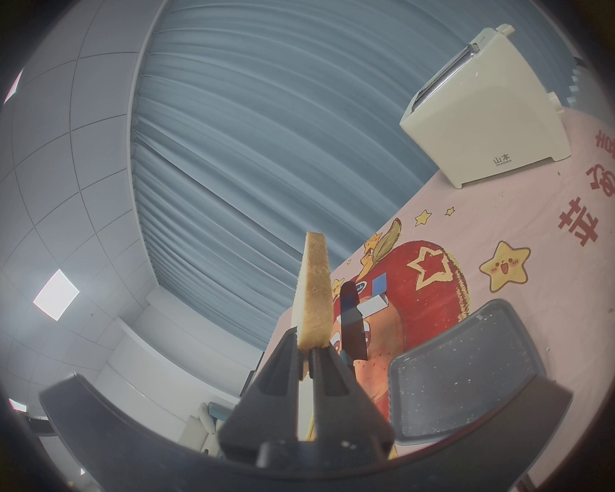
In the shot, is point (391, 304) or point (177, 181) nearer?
point (391, 304)

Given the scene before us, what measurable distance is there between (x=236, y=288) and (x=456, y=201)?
1950mm

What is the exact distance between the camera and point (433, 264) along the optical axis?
8.49 inches

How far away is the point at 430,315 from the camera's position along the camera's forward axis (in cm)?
17.3

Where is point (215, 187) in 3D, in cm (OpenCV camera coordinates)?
(-63.8, -40.3, 102.1)

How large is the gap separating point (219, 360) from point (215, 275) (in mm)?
2146

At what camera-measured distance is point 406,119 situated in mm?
194

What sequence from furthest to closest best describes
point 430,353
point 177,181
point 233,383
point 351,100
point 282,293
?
point 233,383, point 282,293, point 177,181, point 351,100, point 430,353

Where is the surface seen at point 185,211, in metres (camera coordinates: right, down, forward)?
(-1.076, -0.299, 1.253)

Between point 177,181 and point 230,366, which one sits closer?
point 177,181

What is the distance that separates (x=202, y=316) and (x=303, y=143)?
11.717 ft

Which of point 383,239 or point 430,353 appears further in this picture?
point 383,239

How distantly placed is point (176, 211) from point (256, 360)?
10.127 ft

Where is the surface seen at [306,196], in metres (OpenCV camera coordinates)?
(-0.010, -0.293, 0.967)

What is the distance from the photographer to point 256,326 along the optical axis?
2309 mm

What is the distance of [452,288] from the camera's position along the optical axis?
16.6cm

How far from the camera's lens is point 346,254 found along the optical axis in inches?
43.16

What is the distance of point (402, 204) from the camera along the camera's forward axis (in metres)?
0.804

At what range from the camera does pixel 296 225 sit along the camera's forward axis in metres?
1.079

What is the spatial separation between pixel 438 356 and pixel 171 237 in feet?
7.308

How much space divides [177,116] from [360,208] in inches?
53.69

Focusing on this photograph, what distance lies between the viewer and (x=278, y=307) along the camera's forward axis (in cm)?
176.3

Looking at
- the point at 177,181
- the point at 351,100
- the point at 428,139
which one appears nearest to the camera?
the point at 428,139
